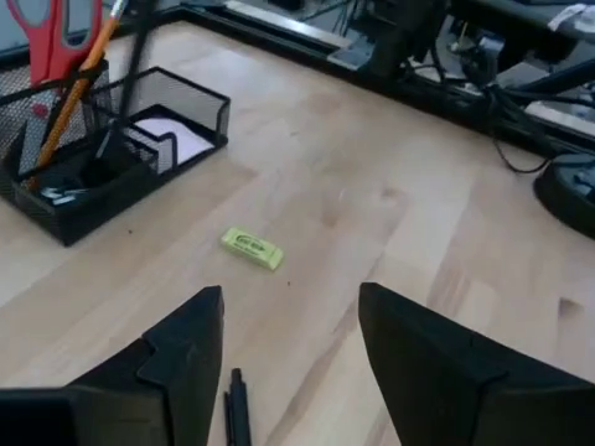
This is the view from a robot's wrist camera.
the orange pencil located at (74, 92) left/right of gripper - left
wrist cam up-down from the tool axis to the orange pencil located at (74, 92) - 4.8cm up
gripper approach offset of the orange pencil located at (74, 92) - 23.1cm
